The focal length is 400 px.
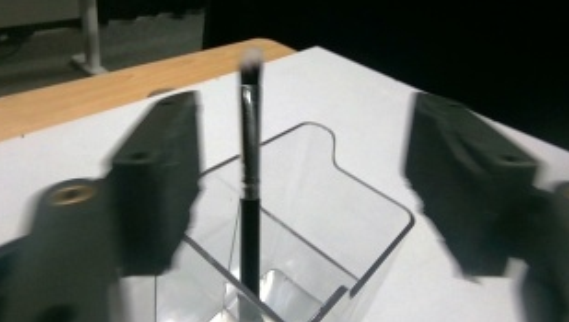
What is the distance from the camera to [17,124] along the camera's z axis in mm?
336

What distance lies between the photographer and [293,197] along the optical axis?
19.3 centimetres

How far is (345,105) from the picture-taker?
44.5cm

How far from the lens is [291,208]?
0.639 feet

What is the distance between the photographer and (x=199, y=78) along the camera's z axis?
474mm

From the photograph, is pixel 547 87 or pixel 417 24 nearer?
pixel 547 87

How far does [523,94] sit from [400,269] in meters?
0.622

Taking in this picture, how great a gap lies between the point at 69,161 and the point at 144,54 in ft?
6.379

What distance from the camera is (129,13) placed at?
7.707ft

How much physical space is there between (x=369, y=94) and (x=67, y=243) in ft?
1.481

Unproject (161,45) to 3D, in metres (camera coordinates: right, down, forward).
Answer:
(-0.696, -0.655, 2.207)

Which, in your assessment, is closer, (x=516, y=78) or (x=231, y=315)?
(x=231, y=315)

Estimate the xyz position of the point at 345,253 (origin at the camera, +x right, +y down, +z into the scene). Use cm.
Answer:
(2.7, 4.1, 18.2)

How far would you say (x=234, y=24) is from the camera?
4.316ft

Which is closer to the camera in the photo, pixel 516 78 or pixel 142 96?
pixel 142 96

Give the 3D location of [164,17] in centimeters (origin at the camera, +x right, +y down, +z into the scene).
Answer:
(-80.2, -96.3, 260.9)

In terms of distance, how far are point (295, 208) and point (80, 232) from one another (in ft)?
0.448

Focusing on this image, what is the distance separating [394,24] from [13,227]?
0.823 metres

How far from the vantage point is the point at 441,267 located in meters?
0.270

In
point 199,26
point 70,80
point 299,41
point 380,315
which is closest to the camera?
point 380,315

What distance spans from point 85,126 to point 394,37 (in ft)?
2.384

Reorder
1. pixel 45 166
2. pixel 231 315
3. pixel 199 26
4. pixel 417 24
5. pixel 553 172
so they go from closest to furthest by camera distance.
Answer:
1. pixel 231 315
2. pixel 45 166
3. pixel 553 172
4. pixel 417 24
5. pixel 199 26

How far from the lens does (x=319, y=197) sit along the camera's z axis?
0.615 feet
